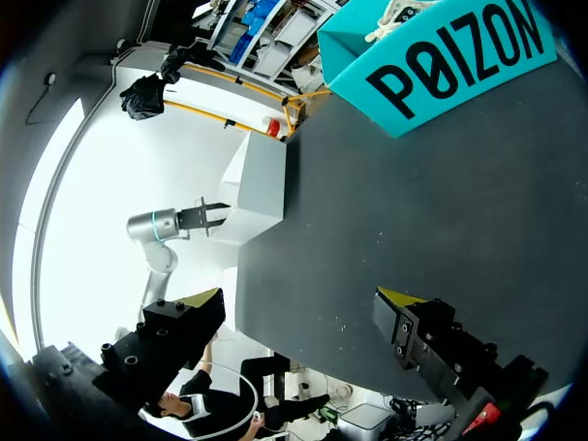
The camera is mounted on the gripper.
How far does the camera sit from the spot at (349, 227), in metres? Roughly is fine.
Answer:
It's about 0.36 metres away.
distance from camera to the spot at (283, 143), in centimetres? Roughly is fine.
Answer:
Maybe 69 centimetres.
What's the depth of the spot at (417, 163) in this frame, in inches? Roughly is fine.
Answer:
It's roughly 10 inches from the lens.
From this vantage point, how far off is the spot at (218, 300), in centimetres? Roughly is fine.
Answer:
10 centimetres.
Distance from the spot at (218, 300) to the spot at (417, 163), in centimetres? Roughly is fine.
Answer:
approx 30 centimetres
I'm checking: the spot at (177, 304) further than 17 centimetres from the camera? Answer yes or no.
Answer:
no
